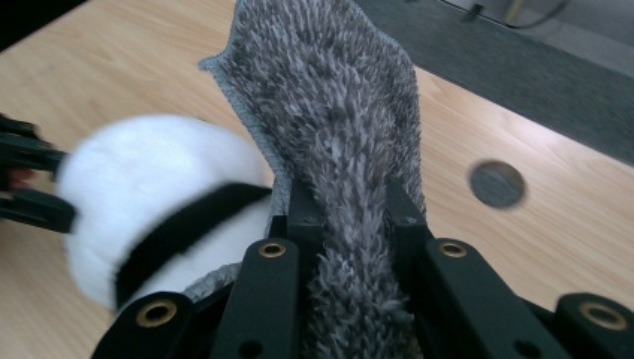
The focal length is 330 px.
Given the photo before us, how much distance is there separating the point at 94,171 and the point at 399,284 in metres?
0.190

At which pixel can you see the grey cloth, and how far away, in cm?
(337, 127), 9.1 cm

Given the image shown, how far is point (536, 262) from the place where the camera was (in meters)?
0.252

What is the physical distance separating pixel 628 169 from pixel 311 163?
1.110 feet

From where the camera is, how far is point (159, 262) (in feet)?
0.511

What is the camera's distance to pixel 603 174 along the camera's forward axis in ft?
0.934

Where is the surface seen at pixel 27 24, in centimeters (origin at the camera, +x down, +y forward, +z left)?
(-20.7, 43.3, 38.6)

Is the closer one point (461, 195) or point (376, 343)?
point (376, 343)

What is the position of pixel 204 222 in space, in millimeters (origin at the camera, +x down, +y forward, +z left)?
(22, 164, 57)

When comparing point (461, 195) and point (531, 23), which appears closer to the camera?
point (461, 195)

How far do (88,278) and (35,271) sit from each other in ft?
0.417

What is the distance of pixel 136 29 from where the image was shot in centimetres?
40.4

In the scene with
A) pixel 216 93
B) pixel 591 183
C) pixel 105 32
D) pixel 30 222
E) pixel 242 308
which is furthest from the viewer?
pixel 105 32

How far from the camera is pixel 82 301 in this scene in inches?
9.95

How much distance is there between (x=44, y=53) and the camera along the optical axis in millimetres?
390

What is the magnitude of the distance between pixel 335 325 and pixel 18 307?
305 mm

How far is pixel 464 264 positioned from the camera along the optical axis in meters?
0.068

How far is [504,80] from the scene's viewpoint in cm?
117.2
